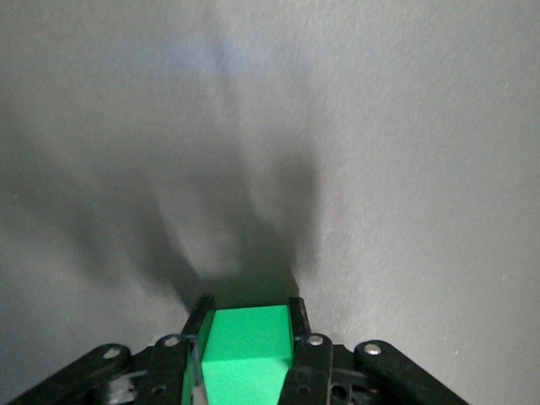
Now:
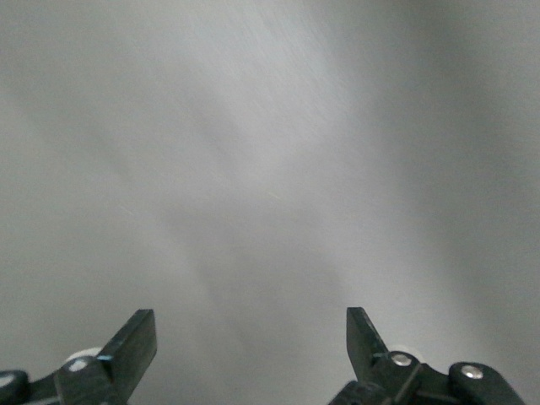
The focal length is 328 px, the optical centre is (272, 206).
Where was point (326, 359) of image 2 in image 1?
[284, 121]
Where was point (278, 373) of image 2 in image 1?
[167, 117]
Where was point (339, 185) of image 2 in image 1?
out of view
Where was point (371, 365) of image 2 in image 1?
on the gripper
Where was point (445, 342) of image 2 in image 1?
[521, 167]
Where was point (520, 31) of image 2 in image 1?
out of view
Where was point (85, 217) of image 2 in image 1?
out of view
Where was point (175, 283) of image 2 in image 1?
out of view
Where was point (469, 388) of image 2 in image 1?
on the gripper
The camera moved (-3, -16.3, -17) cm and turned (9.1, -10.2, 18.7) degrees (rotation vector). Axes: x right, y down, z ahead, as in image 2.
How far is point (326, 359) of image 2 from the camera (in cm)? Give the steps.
Match in image 1: (284, 121)
Lens distortion: small
Corrected for the turn = (284, 121) rotated by (-9.1, 10.2, -18.7) degrees = (322, 164)
Parallax in y = 164 - 359 = -195 px
Pixels from centre = 164 - 206 = -42 px
Depth = (focal length * move down - pixels from centre * move ahead) / parallax = (328 * (-16.3) - (-42) * (-17)) / (-195) = (-5346.4 - 714) / (-195) = -6060.4 / (-195) = 31.1 cm
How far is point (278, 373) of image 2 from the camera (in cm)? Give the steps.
Match in image 1: (167, 117)
Lens distortion: small
Corrected for the turn = (167, 117) rotated by (-9.1, 10.2, -18.7) degrees = (216, 199)
Parallax in y = 199 - 373 = -174 px
Pixels from centre = 199 - 206 = -7 px
Depth = (focal length * move down - pixels from centre * move ahead) / parallax = (328 * (-16.3) - (-7) * (-17)) / (-174) = (-5346.4 - 119) / (-174) = -5465.4 / (-174) = 31.4 cm
